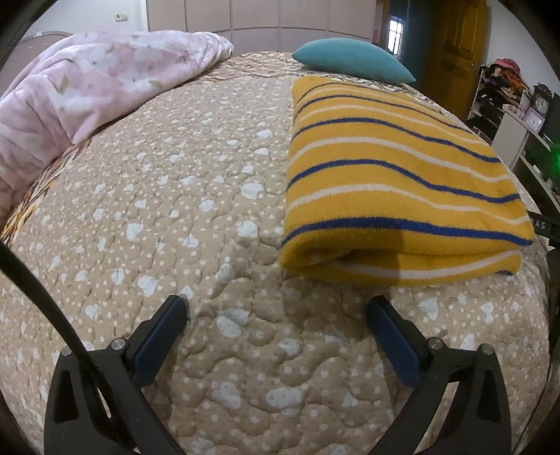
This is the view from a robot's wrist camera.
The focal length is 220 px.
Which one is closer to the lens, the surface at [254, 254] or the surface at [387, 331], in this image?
the surface at [387, 331]
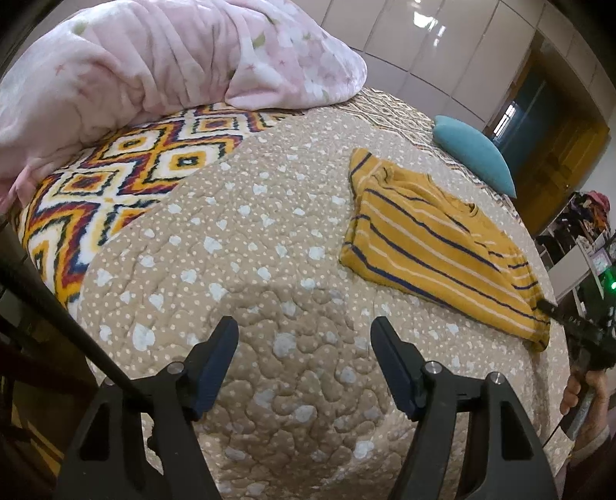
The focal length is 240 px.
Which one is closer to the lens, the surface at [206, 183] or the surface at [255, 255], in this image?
the surface at [255, 255]
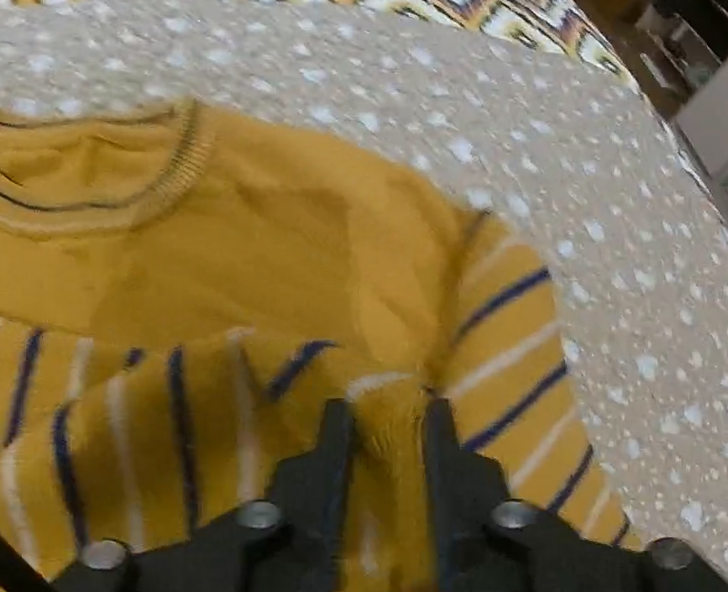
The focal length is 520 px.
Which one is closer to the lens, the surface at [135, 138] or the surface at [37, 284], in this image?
the surface at [37, 284]
